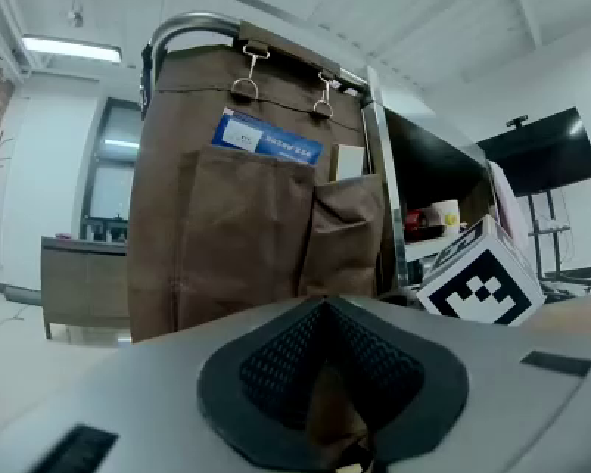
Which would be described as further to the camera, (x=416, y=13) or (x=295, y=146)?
(x=416, y=13)

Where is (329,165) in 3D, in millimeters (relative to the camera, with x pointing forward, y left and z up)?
(211, -33, 70)

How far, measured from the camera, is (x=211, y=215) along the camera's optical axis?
176 mm

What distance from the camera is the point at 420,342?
0.216ft

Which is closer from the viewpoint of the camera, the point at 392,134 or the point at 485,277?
the point at 485,277

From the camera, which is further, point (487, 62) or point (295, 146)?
point (487, 62)

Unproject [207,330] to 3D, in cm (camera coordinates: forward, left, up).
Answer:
(8.6, 3.4, -3.7)

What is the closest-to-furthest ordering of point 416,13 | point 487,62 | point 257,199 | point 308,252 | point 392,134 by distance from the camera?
point 257,199, point 308,252, point 392,134, point 416,13, point 487,62

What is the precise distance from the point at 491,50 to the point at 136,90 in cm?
503.8

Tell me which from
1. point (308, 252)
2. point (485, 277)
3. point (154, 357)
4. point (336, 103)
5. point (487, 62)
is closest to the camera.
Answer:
point (154, 357)

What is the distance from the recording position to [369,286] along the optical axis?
10.94 inches

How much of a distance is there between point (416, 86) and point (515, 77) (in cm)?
158.1

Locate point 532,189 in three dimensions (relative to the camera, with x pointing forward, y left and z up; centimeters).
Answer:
(166.8, -269.0, 38.0)

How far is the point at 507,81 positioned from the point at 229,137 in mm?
4043

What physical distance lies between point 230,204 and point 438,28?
320.8cm

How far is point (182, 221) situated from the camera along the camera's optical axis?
0.196 m

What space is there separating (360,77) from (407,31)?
2774 mm

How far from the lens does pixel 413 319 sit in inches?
3.20

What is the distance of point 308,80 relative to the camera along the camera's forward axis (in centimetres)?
25.3

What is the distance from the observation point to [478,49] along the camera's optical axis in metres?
1.681

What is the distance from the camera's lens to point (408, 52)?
79.03 inches

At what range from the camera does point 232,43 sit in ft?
0.654

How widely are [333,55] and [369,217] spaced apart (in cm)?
269.9
